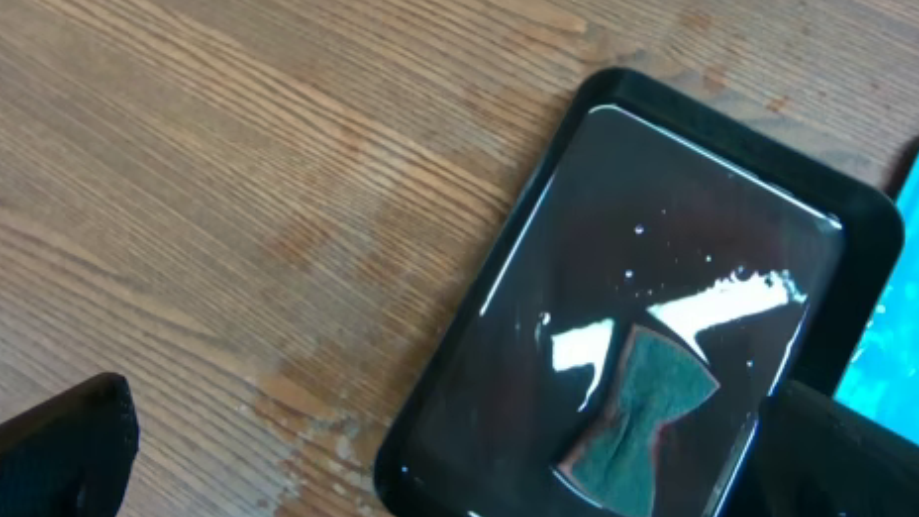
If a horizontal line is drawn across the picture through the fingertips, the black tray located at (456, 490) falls below it.
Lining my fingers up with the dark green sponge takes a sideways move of 12.2 cm to the right.
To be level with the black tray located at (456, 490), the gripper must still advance 17.6 cm.
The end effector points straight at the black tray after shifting 0.5 cm to the right and 24.0 cm down.
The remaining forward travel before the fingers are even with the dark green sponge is 20.6 cm.
